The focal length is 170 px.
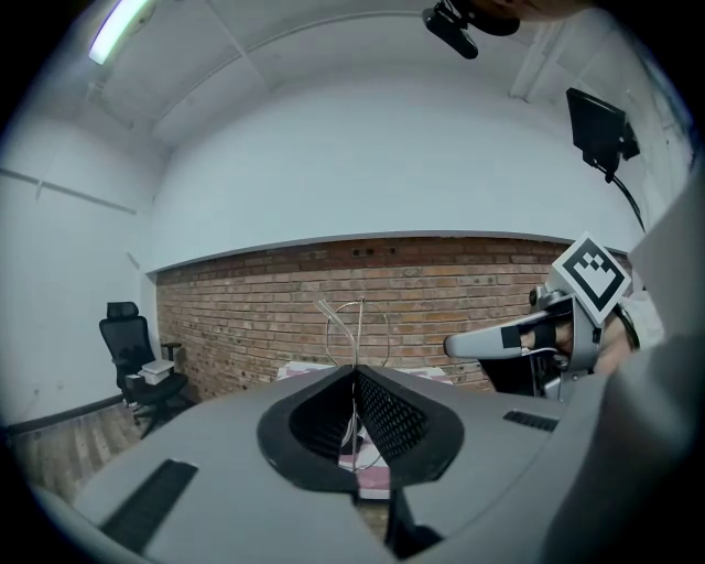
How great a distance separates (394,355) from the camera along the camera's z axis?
0.819m

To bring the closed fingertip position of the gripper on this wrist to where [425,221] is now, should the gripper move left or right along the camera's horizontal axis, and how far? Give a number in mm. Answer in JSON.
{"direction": "right", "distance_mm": 318}

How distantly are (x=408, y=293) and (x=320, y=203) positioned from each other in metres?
0.634

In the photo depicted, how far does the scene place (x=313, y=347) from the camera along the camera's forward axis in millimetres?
888

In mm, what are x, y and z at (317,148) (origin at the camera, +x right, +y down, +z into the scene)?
(-203, -775, 783)

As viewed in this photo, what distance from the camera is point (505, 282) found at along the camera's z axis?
0.737m

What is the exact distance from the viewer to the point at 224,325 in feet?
3.262

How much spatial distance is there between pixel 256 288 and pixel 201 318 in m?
0.659

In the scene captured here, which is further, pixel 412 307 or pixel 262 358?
pixel 262 358

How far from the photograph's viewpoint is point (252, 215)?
82.9cm

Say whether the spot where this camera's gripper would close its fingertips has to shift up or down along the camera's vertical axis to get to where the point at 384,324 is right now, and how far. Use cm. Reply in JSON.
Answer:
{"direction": "down", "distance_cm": 15.6}

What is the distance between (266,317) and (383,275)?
2.429 feet

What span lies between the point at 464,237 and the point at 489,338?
86.2cm

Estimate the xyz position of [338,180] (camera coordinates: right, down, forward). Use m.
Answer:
(-0.074, -0.524, 0.757)

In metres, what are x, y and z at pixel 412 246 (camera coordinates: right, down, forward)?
(0.308, -0.197, 0.829)

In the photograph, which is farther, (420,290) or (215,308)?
(215,308)

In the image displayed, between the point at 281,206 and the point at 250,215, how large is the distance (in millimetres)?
211

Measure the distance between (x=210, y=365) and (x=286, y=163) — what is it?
1.567 meters

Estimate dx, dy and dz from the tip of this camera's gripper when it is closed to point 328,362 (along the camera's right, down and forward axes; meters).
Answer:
(-0.145, 0.388, 0.761)

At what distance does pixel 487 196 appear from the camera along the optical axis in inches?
25.31

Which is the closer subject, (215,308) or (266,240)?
(266,240)

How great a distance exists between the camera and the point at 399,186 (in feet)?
2.333

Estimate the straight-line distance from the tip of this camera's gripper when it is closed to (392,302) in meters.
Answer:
0.751

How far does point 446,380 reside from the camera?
62.7 cm

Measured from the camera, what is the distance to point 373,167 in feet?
2.400
